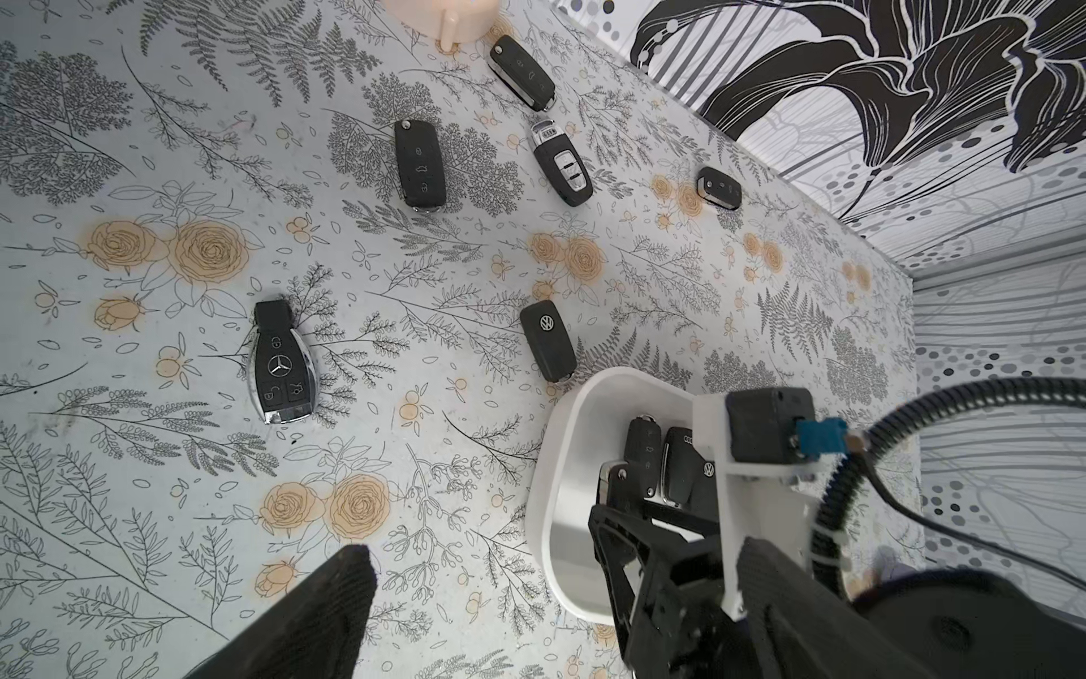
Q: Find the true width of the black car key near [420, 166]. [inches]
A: 1.3 inches.
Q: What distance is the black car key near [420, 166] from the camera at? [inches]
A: 11.7 inches.
